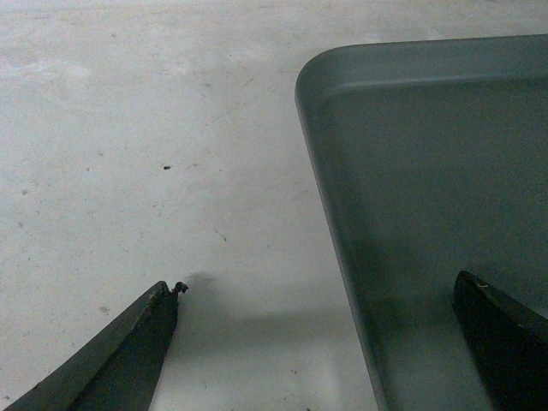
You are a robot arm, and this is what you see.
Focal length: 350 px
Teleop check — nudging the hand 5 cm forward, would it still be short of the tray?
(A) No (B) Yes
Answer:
(B) Yes
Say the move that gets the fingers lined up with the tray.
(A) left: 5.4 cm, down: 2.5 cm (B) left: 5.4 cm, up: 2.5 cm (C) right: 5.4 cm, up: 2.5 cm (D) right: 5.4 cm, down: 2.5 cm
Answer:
(C) right: 5.4 cm, up: 2.5 cm
